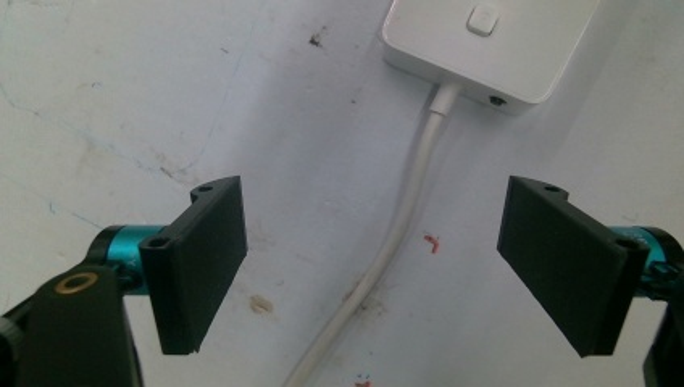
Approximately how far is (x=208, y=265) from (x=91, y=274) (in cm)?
2.4

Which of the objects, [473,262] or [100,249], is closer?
[100,249]

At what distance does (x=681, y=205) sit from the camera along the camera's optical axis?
176 millimetres

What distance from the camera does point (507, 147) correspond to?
0.189 m

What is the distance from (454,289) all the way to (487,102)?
104 mm

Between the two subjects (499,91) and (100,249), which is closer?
(100,249)

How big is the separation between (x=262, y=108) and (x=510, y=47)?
13.7cm

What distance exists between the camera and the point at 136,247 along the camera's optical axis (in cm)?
7.8

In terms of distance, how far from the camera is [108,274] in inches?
2.58

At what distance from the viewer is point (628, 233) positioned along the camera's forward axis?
7.8 centimetres

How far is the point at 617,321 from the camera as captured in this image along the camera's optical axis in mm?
69

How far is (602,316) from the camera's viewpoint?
69 millimetres

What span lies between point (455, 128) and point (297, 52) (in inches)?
4.03

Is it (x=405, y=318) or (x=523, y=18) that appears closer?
(x=523, y=18)

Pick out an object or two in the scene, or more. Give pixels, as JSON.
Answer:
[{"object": "cord", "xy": [404, 218]}]

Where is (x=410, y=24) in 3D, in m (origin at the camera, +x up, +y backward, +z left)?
(0.080, -0.167, -0.034)

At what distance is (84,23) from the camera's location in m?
0.234

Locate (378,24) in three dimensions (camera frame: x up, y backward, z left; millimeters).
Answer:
(96, -199, -22)
